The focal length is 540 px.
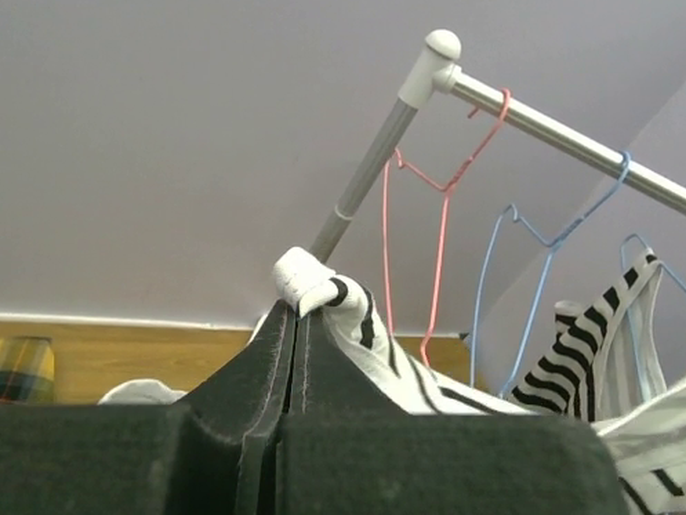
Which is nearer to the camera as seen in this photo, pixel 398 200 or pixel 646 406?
pixel 646 406

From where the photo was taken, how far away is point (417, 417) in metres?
0.034

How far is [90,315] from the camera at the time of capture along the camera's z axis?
781 millimetres

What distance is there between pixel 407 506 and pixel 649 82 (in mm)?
934

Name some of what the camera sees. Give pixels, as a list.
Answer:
- hanger [476,322]

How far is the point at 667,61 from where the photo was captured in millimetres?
784

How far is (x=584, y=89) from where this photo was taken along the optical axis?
77.2cm

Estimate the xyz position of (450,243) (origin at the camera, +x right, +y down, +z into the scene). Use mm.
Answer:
(181, -24, 923)

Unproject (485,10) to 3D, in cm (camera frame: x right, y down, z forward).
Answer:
(16.8, -29.2, 63.4)

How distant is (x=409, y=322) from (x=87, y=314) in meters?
0.572

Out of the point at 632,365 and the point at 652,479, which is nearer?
the point at 652,479

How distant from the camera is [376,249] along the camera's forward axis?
87.6 centimetres

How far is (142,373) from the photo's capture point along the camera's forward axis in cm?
75.4

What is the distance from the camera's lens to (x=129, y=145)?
24.27 inches

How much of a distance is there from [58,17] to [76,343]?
1.435 feet

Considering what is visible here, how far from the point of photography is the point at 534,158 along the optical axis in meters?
0.841

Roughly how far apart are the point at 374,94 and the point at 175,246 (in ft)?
1.108

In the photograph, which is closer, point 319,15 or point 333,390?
point 333,390
